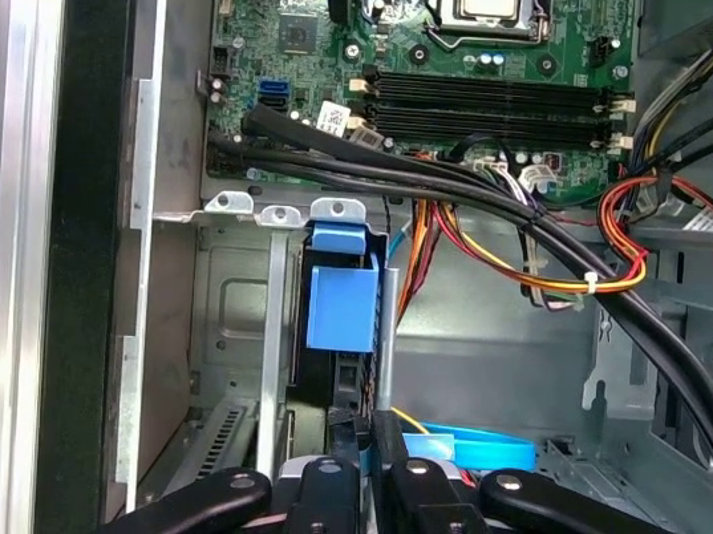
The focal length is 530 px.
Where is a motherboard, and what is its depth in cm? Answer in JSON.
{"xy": [401, 23], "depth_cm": 30.4}
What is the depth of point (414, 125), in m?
0.297
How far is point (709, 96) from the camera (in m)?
0.313
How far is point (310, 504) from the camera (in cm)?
9.6
